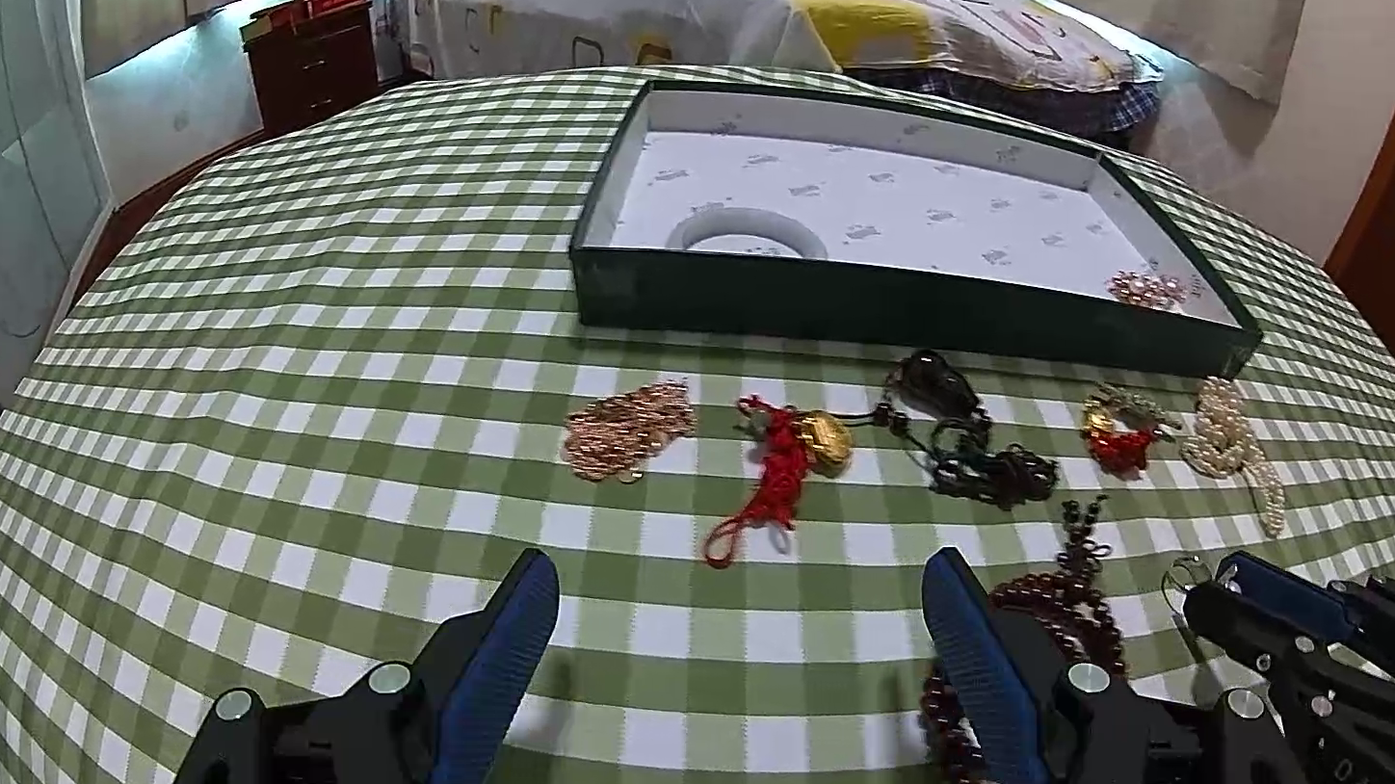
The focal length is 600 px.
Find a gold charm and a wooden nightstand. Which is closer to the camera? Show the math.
Gold charm: at (825, 434), depth ≈ 18.5 cm
Wooden nightstand: at (316, 65), depth ≈ 132.3 cm
Compare the depths: 18.5 < 132.3
Answer: gold charm
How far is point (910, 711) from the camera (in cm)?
13.2
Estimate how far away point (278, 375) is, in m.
0.187
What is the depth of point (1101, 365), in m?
0.234
